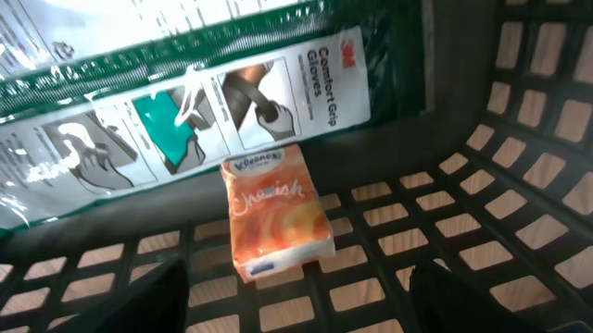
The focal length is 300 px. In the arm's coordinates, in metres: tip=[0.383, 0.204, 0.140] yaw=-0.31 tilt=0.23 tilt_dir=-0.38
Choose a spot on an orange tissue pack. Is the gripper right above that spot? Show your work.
Orange tissue pack: at (276, 213)
Where the gripper would land: (257, 143)
Error right in the image ≈ 0.003 m
Error up in the image ≈ -0.019 m
Image right, in the arm's axes = (cos(yaw), sin(yaw)) = (cos(-0.31), sin(-0.31)) = (0.952, -0.305)
Image up, in the arm's axes = (-sin(yaw), cos(yaw)) = (0.305, 0.952)
Move = error right × image right + error up × image up = 0.003 × (0.952, -0.305) + (-0.019) × (0.305, 0.952) = (-0.003, -0.019) m
Goal = tip + move = (0.383, 0.204) + (-0.003, -0.019) = (0.380, 0.185) m
Length of the move = √((-0.003)² + (-0.019)²) = 0.019 m
Lined up (within 0.02 m)? 0.019 < 0.02, so yes
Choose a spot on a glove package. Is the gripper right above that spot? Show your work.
Glove package: at (185, 92)
Where the gripper would land: (257, 143)
Error right in the image ≈ -0.038 m
Error up in the image ≈ 0.035 m
Image right, in the arm's axes = (cos(yaw), sin(yaw)) = (cos(-0.31), sin(-0.31)) = (0.952, -0.305)
Image up, in the arm's axes = (-sin(yaw), cos(yaw)) = (0.305, 0.952)
Move = error right × image right + error up × image up = -0.038 × (0.952, -0.305) + 0.035 × (0.305, 0.952) = (-0.026, 0.045) m
Goal = tip + move = (0.383, 0.204) + (-0.026, 0.045) = (0.357, 0.249) m
Length of the move = √((-0.026)² + 0.045²) = 0.052 m
Lined up (within 0.02 m)? 0.052 ≥ 0.02, so no
